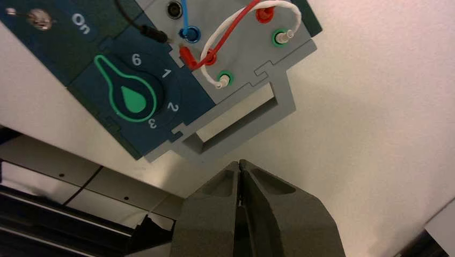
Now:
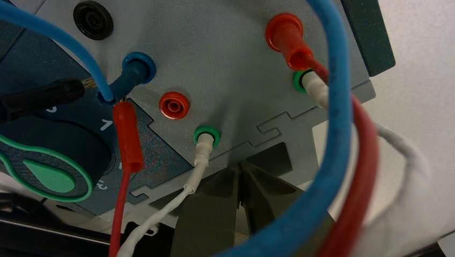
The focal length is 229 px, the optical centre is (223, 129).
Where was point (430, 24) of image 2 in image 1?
[359, 31]
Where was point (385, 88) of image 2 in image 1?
[343, 75]
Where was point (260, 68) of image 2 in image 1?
[254, 33]
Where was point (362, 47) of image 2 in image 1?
[303, 20]
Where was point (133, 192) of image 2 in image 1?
[173, 130]
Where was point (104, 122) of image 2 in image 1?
[165, 71]
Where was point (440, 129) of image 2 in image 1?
[390, 107]
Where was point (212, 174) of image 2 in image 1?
[227, 110]
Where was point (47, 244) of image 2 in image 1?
[76, 229]
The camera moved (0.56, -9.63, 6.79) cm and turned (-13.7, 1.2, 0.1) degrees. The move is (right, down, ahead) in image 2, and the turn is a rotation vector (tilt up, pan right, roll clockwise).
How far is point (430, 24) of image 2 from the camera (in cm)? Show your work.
Same point in image 1: (359, 31)
Lens distortion: small
Corrected for the turn = (359, 31) rotated by (13.7, -1.2, -0.1) degrees = (372, -41)
Disparity in y = -41 - 24 = -65 px
Pixels from centre = -41 - 129 = -170 px
Depth = (focal length * move down - pixels from centre * move ahead) / disparity = (229 * (-9.63) - (-170) * 6.79) / (-65) = (-2205.27 - (-1154.3)) / (-65) = -1050.97 / (-65) = 16.2 cm
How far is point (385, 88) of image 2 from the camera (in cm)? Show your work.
Same point in image 1: (343, 75)
Lens distortion: small
Corrected for the turn = (343, 75) rotated by (13.7, -1.2, -0.1) degrees = (347, 13)
Disparity in y = 13 - 88 = -75 px
Pixels from centre = 13 - 129 = -116 px
Depth = (focal length * move down - pixels from centre * move ahead) / disparity = (229 * (-9.63) - (-116) * 6.79) / (-75) = (-2205.27 - (-787.64)) / (-75) = -1417.63 / (-75) = 18.9 cm
